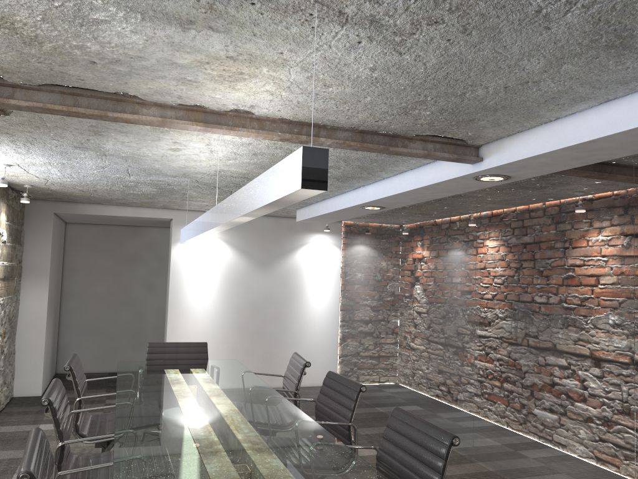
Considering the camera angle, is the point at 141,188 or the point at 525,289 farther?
the point at 141,188

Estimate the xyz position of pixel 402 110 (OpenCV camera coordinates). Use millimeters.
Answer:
(372, -571, 2450)

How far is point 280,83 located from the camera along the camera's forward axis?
2.16 m

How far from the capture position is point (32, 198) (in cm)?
607

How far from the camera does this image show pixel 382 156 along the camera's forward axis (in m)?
3.38

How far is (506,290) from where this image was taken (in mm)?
4136

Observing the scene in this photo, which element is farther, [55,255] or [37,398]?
[55,255]

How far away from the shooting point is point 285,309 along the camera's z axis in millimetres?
7010

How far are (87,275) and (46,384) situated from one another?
161 centimetres

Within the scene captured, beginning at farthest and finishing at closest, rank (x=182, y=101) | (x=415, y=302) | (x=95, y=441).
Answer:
(x=415, y=302) → (x=95, y=441) → (x=182, y=101)

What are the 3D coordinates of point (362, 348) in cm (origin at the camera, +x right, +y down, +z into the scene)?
(52, 128, 649)

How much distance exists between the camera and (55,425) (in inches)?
95.1

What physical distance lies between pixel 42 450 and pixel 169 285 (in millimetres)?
4825

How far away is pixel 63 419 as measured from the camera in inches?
101

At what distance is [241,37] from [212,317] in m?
5.30

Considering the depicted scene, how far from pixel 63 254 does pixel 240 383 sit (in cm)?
493

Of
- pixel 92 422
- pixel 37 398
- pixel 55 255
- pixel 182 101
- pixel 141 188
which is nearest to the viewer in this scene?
pixel 182 101

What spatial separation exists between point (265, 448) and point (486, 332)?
261cm

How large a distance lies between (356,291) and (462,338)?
7.48 feet

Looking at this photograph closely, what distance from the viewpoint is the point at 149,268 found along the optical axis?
7789 mm

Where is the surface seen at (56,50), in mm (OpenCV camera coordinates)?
(-908, -654, 1910)

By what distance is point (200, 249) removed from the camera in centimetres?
670

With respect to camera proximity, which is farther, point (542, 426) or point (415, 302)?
point (415, 302)
